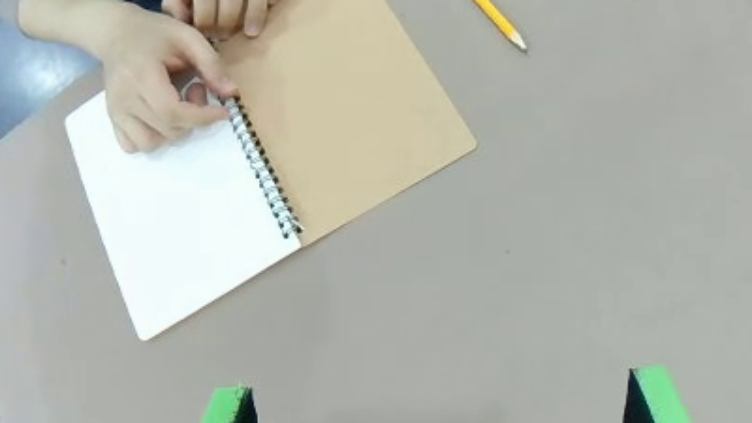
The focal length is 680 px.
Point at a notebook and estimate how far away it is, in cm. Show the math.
Position in the image: (339, 121)
Edge pixels: (98, 227), (412, 44)
Span in pixels = sqrt((412 - 98)**2 + (227 - 44)**2) = 363 px
True span ~ 28.0 cm
Depth = focal length * true span / span in pixels = 680 * 28.0 / 363 = 52.5 cm
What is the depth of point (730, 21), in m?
0.434
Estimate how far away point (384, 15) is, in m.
0.499
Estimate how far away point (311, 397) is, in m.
0.431
